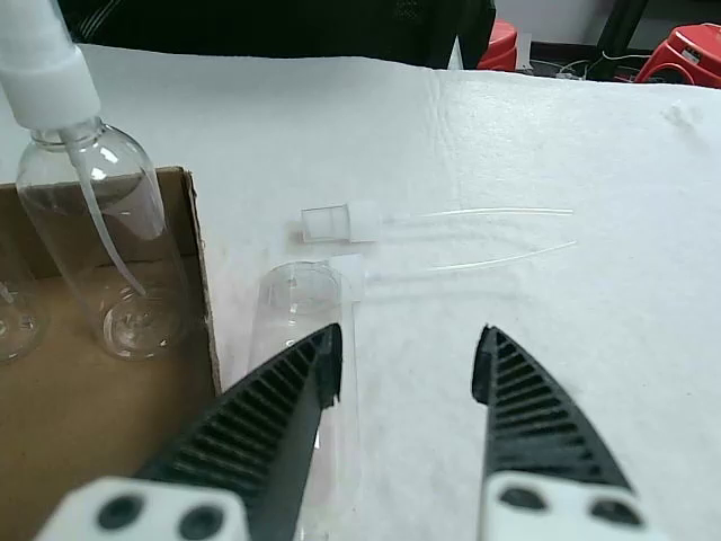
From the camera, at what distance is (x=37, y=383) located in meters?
0.20

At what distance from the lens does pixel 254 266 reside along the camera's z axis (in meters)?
0.26

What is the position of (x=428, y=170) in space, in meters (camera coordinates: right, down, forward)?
(0.039, -0.066, 0.335)

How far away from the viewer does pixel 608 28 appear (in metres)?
1.51

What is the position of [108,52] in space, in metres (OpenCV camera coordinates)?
(-0.206, -0.173, 0.403)

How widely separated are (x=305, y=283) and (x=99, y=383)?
0.328 feet

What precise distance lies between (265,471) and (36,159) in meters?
0.12

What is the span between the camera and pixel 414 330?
9.58 inches

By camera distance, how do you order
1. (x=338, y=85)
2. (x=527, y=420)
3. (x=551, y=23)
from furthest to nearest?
(x=551, y=23) → (x=338, y=85) → (x=527, y=420)

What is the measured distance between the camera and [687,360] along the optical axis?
0.25 m

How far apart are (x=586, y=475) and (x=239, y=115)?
33.8 centimetres

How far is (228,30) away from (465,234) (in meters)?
0.34

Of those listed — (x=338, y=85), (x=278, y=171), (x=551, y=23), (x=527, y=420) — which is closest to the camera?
(x=527, y=420)

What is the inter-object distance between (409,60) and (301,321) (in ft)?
1.24

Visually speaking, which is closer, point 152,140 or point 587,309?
point 587,309

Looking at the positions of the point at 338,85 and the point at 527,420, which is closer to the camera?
the point at 527,420

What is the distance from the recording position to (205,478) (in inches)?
3.20

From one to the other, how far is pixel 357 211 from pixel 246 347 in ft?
0.33

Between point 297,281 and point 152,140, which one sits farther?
point 152,140

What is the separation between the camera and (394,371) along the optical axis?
22.7 cm

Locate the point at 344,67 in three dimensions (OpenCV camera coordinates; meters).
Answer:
(-0.020, -0.169, 0.422)

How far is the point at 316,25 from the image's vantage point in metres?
0.48

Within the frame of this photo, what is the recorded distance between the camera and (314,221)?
281mm
